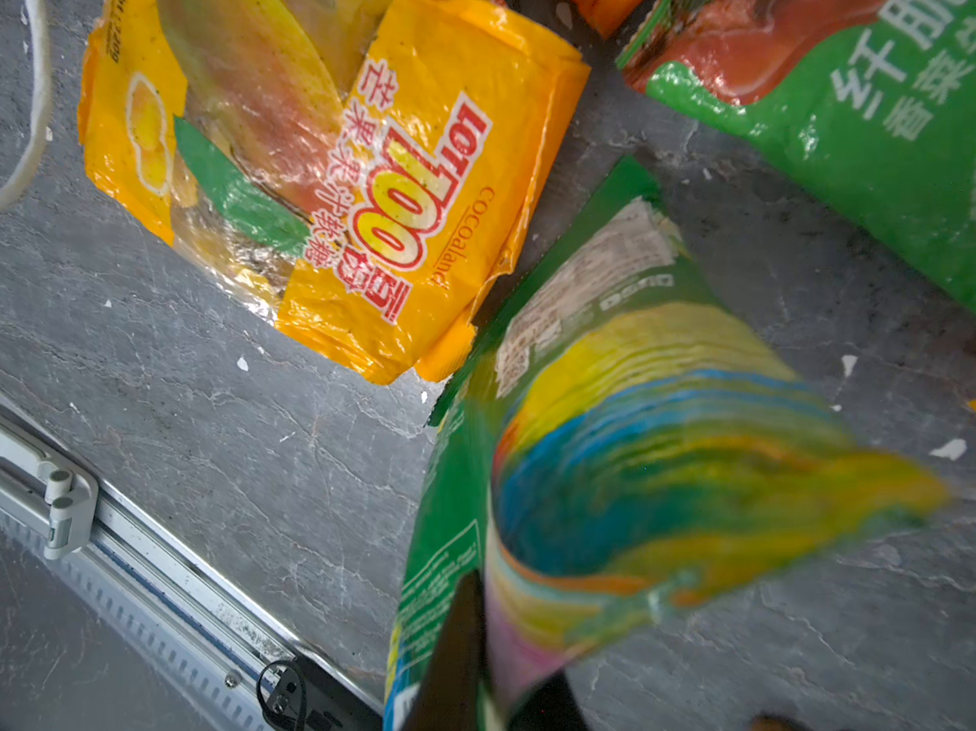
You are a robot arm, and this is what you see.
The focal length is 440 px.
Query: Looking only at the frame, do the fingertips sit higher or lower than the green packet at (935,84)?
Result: Lower
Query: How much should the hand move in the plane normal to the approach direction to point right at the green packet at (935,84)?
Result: Right 11.9 centimetres; up 9.3 centimetres
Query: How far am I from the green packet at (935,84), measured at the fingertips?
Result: 16.7 centimetres
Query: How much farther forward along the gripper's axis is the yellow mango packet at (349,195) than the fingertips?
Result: 8.7 centimetres
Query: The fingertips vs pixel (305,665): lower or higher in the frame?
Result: Higher
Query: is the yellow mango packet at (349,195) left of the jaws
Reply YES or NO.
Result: YES
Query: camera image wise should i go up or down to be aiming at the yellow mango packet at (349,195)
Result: Up
